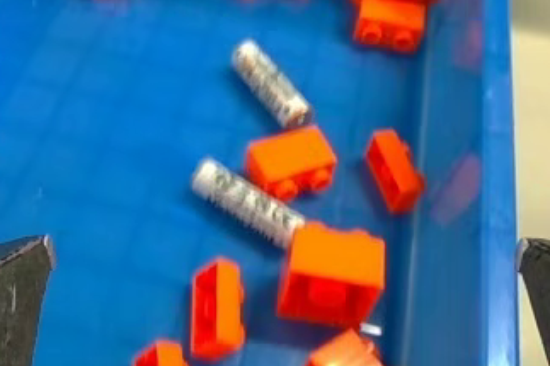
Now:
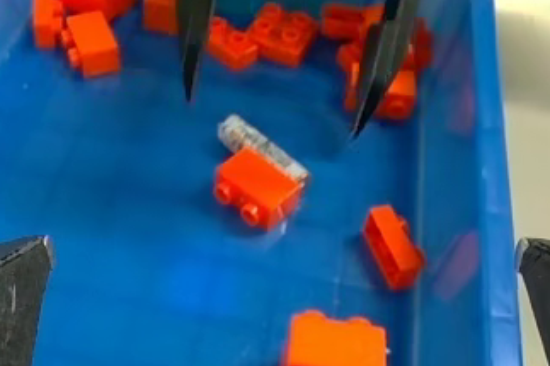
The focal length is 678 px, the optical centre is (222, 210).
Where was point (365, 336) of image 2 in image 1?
[365, 247]
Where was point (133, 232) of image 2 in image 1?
[140, 147]
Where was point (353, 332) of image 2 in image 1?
[353, 243]
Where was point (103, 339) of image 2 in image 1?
[108, 246]
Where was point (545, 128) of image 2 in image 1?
[549, 69]
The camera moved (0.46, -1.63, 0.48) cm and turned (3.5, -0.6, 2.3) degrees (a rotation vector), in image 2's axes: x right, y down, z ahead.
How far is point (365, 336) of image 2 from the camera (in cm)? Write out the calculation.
Match in image 1: (365, 247)
Lens distortion: small
With the camera's turn undone = (365, 247) rotated by (-3.5, 0.6, -2.3) degrees = (375, 283)
Shift in y = 283 − 336 = -53 px
Pixels from centre = 283 − 210 = 73 px
Depth = (focal length × move down − pixels from centre × move ahead) / shift = (678 × (-1.63) − 73 × 0.48) / (-53) = (-1105.14 − 35.04) / (-53) = -1140.18 / (-53) = 21.5 cm
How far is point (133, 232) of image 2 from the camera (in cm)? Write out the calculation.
Match in image 1: (140, 147)
Lens distortion: small
With the camera's turn undone = (140, 147) rotated by (-3.5, 0.6, -2.3) degrees = (146, 192)
Shift in y = 192 − 232 = -40 px
Pixels from centre = 192 − 210 = -18 px
Depth = (focal length × move down − pixels from centre × move ahead) / shift = (678 × (-1.63) − (-18) × 0.48) / (-40) = (-1105.14 − (-8.64)) / (-40) = -1096.5 / (-40) = 27.4 cm
